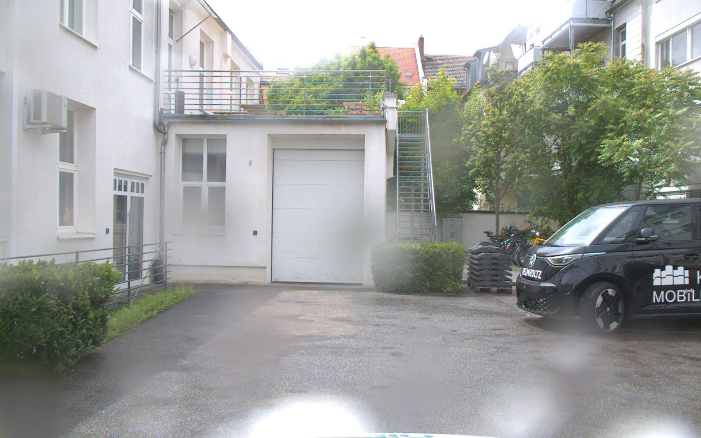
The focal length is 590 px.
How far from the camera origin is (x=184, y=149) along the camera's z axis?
15.5 metres

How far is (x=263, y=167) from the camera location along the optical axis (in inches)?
585

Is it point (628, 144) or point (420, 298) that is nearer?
point (420, 298)

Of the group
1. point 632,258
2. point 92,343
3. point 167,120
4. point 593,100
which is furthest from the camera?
point 593,100

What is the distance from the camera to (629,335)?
8160mm

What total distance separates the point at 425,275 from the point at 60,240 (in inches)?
279

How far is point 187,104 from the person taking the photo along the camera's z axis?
1737 centimetres

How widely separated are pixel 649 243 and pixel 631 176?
14.1 metres

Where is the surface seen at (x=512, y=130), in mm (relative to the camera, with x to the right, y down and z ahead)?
(5521, -2862, 20787)

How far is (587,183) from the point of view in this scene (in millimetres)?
21351

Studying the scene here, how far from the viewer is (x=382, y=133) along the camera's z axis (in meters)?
14.7

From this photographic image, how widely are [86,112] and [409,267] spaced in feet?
23.8

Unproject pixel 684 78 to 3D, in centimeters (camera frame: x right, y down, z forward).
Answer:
(1104, -438, 1982)

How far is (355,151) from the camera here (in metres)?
15.4

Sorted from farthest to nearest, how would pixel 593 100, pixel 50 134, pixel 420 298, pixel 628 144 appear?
pixel 593 100 > pixel 628 144 > pixel 420 298 > pixel 50 134

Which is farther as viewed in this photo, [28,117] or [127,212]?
[127,212]

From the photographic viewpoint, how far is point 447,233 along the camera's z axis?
25164 millimetres

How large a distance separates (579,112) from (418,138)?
19.2 feet

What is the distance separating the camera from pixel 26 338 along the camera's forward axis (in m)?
4.91

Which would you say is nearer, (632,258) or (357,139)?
(632,258)

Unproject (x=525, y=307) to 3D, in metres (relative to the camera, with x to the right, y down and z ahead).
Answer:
(2.70, 1.40, 9.42)

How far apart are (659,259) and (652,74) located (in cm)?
1671

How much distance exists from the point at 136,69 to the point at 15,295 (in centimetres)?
974
